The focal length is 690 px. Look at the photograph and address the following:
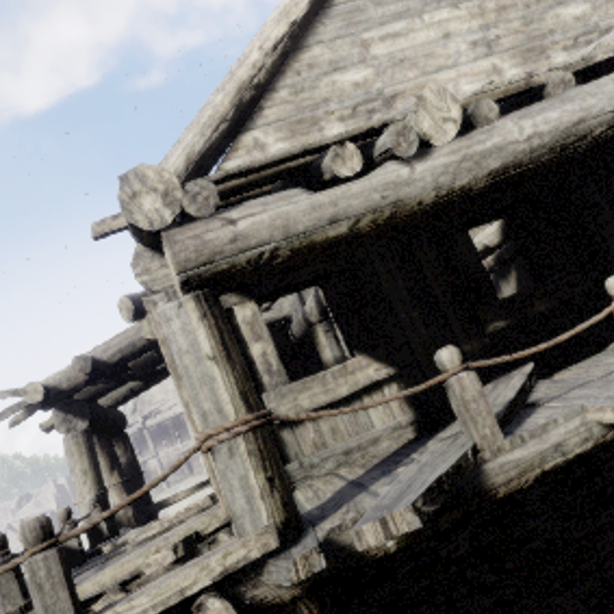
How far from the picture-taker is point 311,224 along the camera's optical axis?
16.6 ft

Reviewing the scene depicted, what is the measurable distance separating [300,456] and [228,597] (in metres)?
2.70

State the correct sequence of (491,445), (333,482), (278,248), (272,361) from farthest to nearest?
(272,361) > (333,482) > (278,248) > (491,445)

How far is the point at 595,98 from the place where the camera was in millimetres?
5472

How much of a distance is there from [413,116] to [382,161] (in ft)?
1.34

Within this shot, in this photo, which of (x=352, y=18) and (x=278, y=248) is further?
(x=352, y=18)

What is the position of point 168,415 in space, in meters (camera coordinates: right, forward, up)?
(-9.05, 48.95, -7.56)

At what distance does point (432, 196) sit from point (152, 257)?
120 inches

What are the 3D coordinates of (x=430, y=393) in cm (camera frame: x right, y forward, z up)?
(130, 700, -90)

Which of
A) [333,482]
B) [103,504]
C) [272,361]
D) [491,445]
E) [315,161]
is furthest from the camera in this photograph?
[103,504]

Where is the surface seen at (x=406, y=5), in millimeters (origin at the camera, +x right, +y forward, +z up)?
(1230, 8356, 3476)

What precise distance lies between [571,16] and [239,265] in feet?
20.2

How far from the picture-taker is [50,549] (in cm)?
432

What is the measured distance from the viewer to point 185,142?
25.2ft

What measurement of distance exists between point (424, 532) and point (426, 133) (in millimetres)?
2982

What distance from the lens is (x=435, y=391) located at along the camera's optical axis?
7009 millimetres

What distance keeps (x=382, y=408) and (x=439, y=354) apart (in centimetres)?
218

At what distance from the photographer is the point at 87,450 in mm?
11209

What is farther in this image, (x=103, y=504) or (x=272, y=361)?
(x=103, y=504)

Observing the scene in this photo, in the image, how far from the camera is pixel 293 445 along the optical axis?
6828 millimetres

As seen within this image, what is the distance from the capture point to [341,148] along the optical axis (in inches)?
211

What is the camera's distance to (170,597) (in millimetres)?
4121

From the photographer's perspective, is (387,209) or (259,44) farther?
(259,44)
